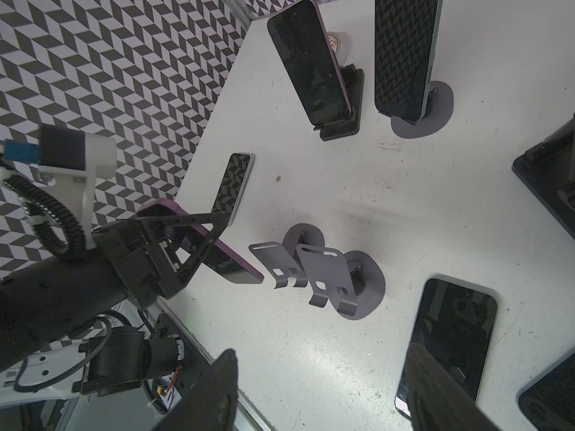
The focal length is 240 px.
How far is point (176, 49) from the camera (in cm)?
58.6
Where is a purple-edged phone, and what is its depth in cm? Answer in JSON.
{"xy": [225, 262], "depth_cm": 27.0}
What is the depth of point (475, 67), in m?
0.320
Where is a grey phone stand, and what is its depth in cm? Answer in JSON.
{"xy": [347, 279], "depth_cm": 24.5}
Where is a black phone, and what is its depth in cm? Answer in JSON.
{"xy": [407, 20], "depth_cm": 23.3}
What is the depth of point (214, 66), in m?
0.666
